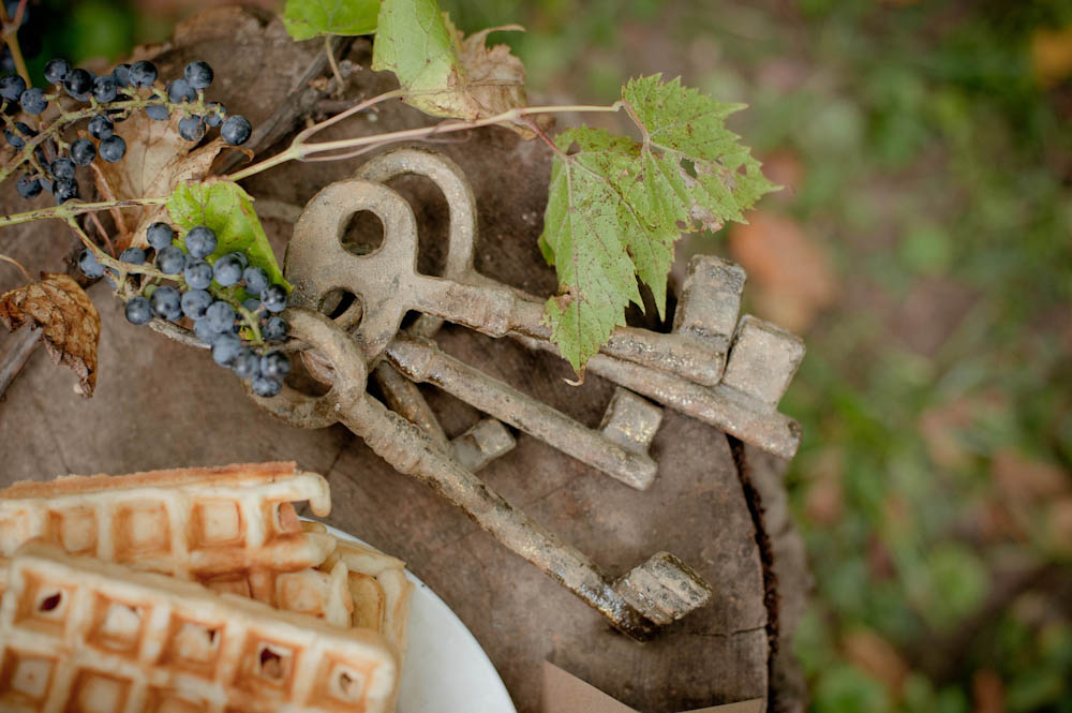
**How far away from the viewer does the vine stem near <407, 133> sit?**
approximately 0.341 metres

**How long is the weathered metal key near <478, 501> physically?**
approximately 0.153 metres

**Let me know the depth of the cluster of blue grape near <207, 305>.**
approximately 0.317 metres

**Looking at this photo, what's the depth of the grape leaf near <637, 206>?**
approximately 0.352 metres

